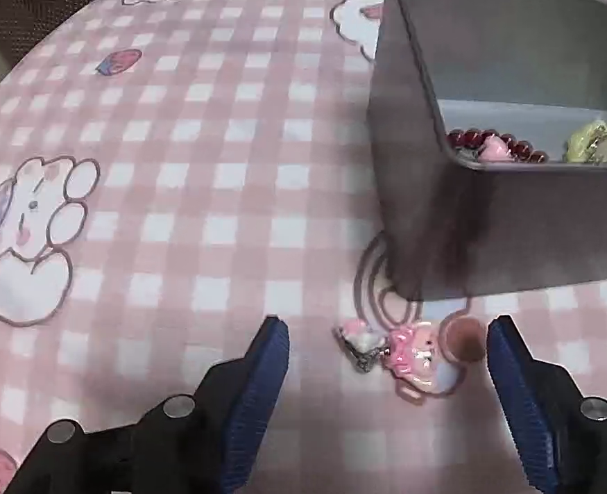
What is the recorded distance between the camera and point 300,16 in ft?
0.72

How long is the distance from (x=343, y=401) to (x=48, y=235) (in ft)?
0.43

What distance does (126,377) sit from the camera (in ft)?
0.42

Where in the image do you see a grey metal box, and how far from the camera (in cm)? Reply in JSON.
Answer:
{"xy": [563, 196], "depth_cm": 8.5}

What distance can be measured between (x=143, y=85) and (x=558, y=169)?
19.1cm

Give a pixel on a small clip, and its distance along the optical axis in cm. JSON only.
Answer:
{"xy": [409, 353], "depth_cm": 12.9}

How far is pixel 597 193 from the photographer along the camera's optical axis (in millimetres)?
84

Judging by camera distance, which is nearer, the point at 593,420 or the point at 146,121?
the point at 593,420

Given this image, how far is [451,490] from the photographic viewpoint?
10.7 centimetres

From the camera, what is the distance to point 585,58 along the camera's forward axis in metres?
0.15

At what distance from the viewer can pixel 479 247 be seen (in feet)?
0.34

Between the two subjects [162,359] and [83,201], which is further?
[83,201]

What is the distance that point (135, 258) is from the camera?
0.15 meters

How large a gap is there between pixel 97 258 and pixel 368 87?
13.9 centimetres

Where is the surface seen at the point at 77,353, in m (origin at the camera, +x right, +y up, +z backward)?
(-0.080, -0.037, -0.132)

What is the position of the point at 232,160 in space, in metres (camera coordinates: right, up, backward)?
(-0.029, 0.034, -0.169)

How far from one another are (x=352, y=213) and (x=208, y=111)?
83 millimetres

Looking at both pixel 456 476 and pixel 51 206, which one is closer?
pixel 456 476

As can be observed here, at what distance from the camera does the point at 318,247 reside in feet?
0.49
